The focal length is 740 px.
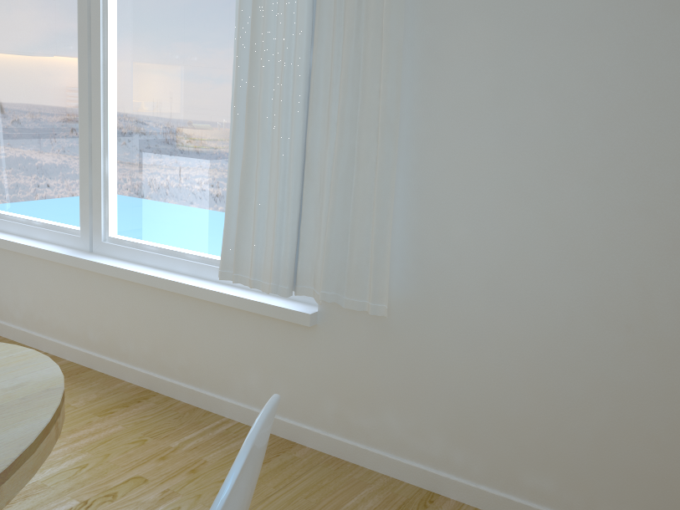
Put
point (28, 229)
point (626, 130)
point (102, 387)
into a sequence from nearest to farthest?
point (626, 130)
point (102, 387)
point (28, 229)

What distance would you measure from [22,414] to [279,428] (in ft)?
5.43

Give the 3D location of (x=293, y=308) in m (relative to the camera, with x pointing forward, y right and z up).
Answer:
(2.79, -0.17, -0.20)

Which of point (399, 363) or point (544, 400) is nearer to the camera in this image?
point (544, 400)

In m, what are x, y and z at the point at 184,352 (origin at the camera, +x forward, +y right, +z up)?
(3.20, -0.67, -0.42)

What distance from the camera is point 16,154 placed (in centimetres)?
381

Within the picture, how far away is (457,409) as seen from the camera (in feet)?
8.25

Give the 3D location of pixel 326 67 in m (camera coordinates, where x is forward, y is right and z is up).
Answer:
(2.51, -0.05, 0.64)

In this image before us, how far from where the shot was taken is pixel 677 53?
1.98 metres

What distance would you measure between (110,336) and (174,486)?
43.7 inches

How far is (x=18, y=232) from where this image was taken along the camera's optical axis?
12.6ft

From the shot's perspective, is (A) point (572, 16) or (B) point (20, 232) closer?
(A) point (572, 16)

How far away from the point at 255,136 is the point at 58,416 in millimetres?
1484

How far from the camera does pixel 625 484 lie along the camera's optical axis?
88.2 inches

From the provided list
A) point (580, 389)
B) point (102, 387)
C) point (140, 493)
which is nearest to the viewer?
point (580, 389)

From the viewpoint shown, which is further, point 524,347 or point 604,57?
point 524,347

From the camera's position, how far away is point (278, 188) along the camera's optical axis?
2.62m

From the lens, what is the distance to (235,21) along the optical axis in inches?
109

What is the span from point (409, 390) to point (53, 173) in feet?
7.08

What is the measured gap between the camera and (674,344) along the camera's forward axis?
210cm

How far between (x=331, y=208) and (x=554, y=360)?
0.88 m

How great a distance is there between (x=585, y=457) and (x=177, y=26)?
2.27 metres

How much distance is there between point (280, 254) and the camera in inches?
105
